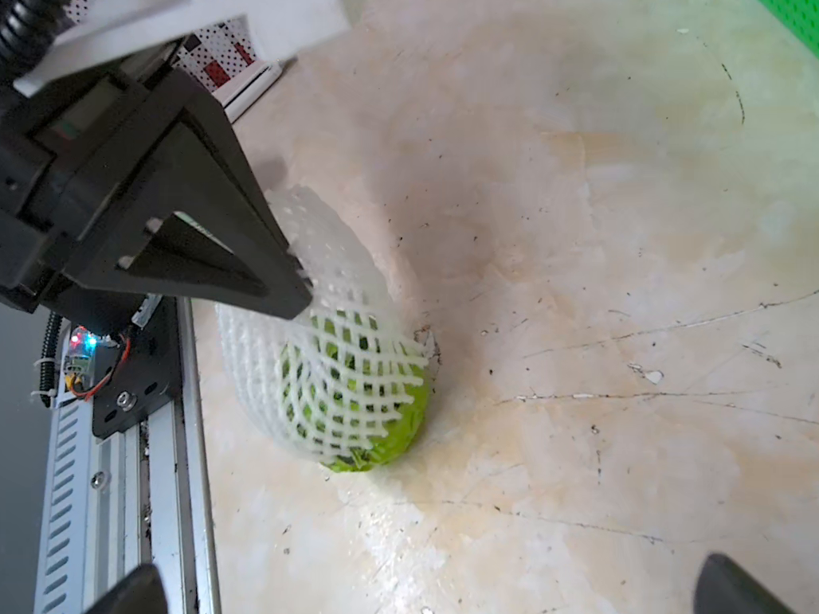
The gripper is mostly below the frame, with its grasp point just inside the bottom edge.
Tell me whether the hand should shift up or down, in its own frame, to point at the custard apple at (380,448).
It's down.
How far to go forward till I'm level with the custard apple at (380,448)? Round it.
Something like 5 in.
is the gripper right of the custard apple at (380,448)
Yes
